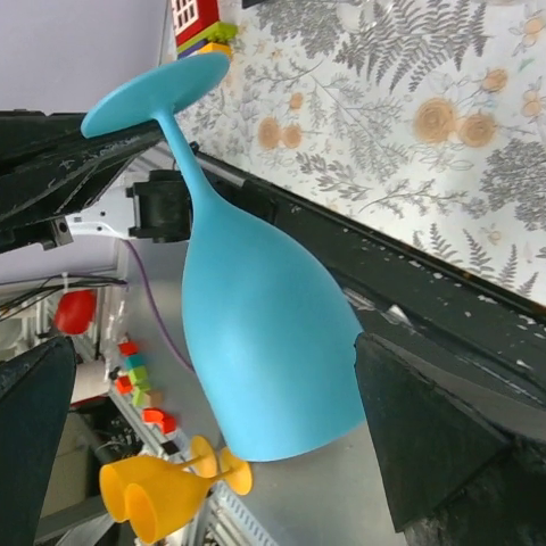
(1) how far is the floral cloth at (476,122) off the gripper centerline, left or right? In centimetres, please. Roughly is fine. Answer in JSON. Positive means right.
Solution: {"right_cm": 22}
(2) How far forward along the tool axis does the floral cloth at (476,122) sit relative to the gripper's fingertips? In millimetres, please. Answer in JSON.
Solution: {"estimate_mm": 286}
